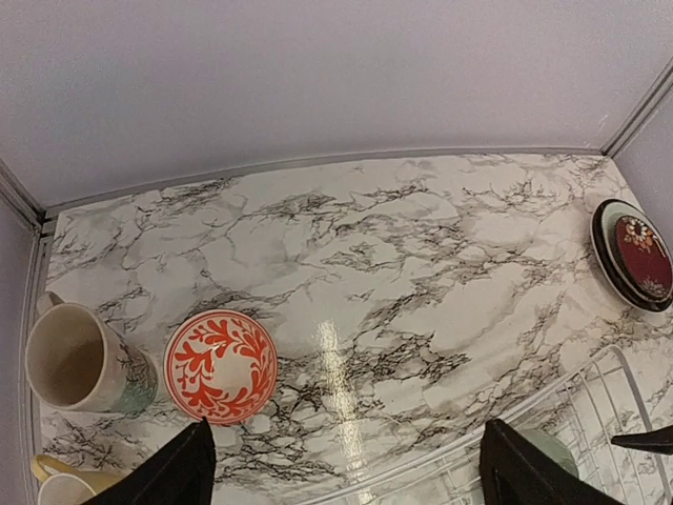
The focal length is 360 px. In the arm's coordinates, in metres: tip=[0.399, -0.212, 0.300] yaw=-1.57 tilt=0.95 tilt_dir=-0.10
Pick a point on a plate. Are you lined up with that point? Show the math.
Plate: pixel (221, 360)
Going straight down, the gripper lands at: (309, 442)
Gap right in the image ≈ -0.098 m
Gap up in the image ≈ 0.083 m
Image right, in the arm's axes = (cos(yaw), sin(yaw)) = (cos(-1.57), sin(-1.57)) = (0.001, -1.000)
Image up, in the arm's axes = (-sin(yaw), cos(yaw)) = (1.000, 0.001)
Move = gap right × image right + gap up × image up = -0.098 × (0.001, -1.000) + 0.083 × (1.000, 0.001) = (0.083, 0.098) m
Goal = tip + move = (0.399, -0.212) + (0.083, 0.098) = (0.482, -0.114) m
Distance to move = √(0.083² + 0.098²) = 0.128 m
Lined up (within 0.02 m)? 0.128 ≥ 0.02, so no
